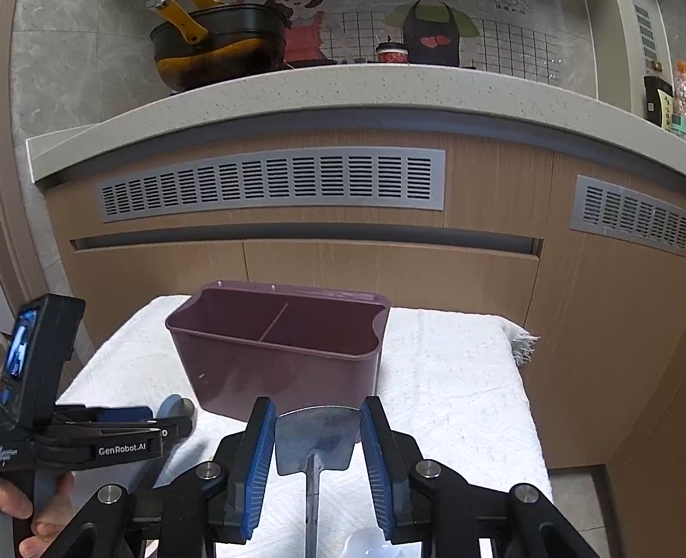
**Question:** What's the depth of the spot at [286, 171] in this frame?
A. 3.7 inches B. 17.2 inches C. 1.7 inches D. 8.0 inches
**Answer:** B

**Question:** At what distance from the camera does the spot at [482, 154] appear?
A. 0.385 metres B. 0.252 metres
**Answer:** A

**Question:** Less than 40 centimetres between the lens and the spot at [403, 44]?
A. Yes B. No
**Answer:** B

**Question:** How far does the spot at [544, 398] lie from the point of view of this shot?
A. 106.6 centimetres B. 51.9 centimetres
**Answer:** B

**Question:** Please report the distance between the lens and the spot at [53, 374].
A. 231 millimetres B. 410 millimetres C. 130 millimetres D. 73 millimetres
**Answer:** C

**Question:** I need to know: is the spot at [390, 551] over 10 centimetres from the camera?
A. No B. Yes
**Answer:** B

